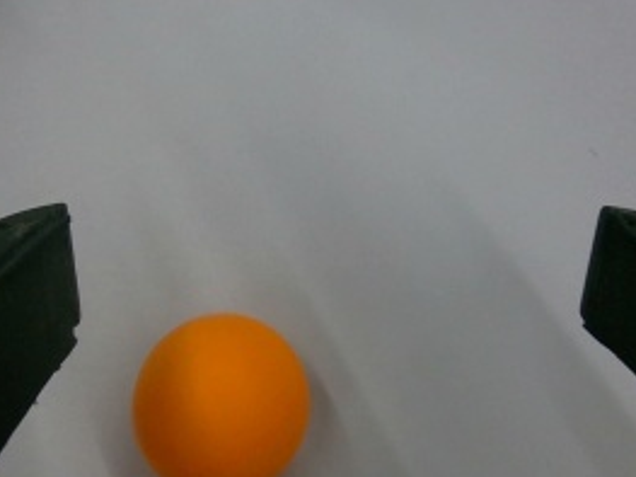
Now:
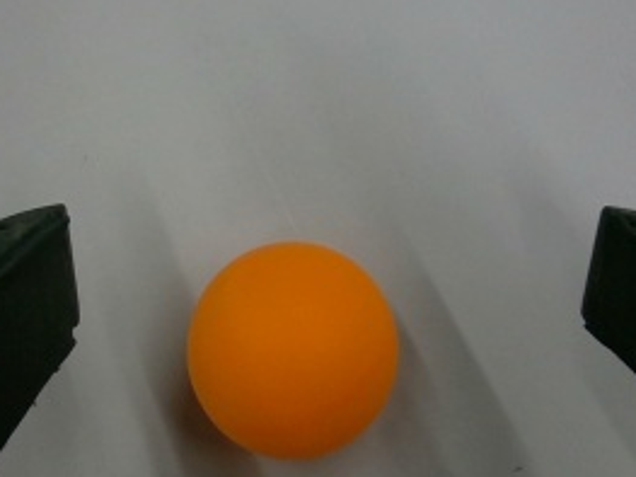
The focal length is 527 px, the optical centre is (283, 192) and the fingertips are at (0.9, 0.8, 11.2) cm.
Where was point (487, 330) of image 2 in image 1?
[394, 381]
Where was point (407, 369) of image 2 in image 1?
[319, 419]
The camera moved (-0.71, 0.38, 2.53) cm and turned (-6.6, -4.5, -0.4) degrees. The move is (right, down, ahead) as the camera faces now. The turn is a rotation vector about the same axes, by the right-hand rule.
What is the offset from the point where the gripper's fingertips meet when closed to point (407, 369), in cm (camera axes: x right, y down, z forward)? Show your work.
Match in image 1: (319, 419)
Lens distortion: small
Corrected for the turn = (319, 419) rotated by (6.6, 4.5, 0.4) degrees = (357, 352)
Parallax in x = 357 - 407 = -50 px
Pixels from centre = 357 - 283 = 74 px
Depth = (focal length * move right - pixels from centre * move ahead) / parallax = (527 * (-0.71) - 74 * 2.53) / (-50) = (-374.17 - 187.22) / (-50) = -561.39 / (-50) = 11.2 cm
Right of the camera = (x - centre x) * depth / focal length = (407 - 283) * 11.2 / 527 = 2.6 cm
Down from the camera = (y - centre y) * depth / focal length = (369 - 192) * 11.2 / 527 = 3.8 cm
From the fingertips = (right, down, depth) - fingertips = (2.6, 3.8, 11.2) - (0.9, 0.8, 11.2) = (1.7, 3.0, 0.0) cm
Between the fingers? no
